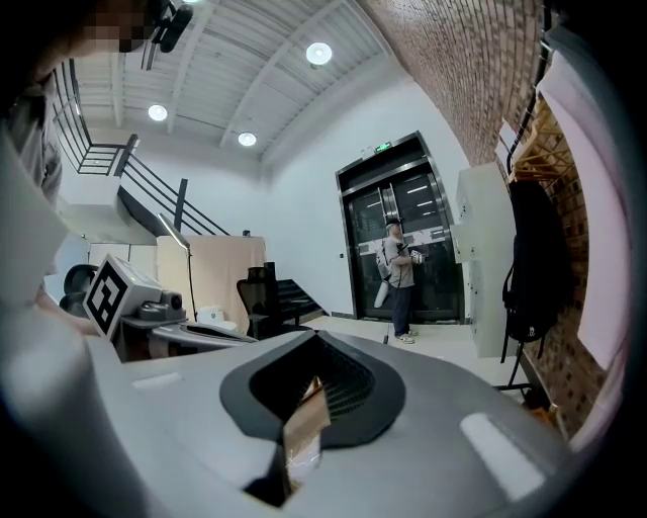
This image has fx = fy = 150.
Measured from the camera, the spot at pixel (318, 249) is 3.61 metres away.
The camera is separated from the spot at pixel (383, 271) by 1.98 metres.
The spot at pixel (406, 165) sits 2.23 metres from the camera.
